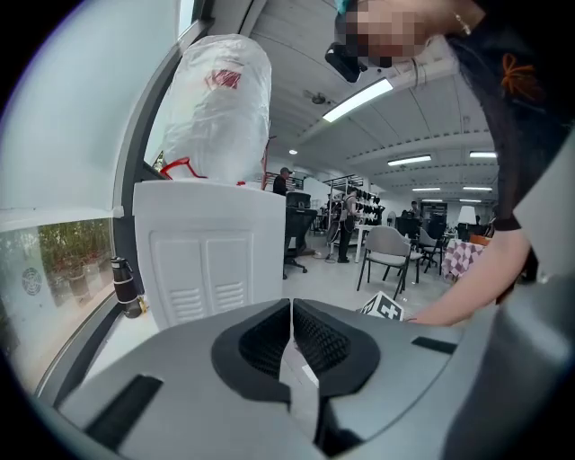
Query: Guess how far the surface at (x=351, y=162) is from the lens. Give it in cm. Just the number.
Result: 371.2
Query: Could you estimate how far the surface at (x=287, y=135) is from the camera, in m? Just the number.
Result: 2.879
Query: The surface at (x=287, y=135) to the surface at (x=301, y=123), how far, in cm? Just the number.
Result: 52.7
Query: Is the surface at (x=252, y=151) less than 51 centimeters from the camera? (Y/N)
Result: Y.
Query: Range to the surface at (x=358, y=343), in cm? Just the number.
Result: 4.8
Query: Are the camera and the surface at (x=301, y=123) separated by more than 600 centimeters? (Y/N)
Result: N.
